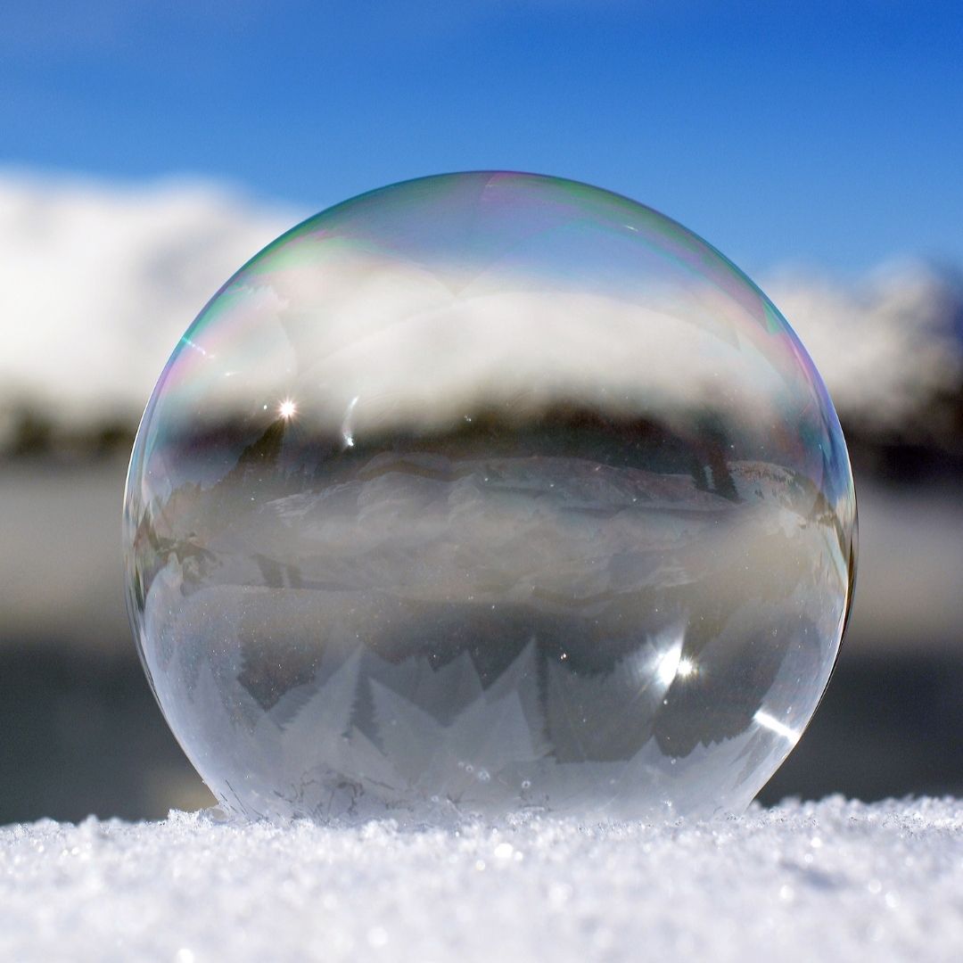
Q1. Does the transparent sphere have a width larger than 4.1 centimetres? (Y/N)
A1. Y

Q2. How far is the transparent sphere from where the picture was taken?
A2. 17.7 centimetres

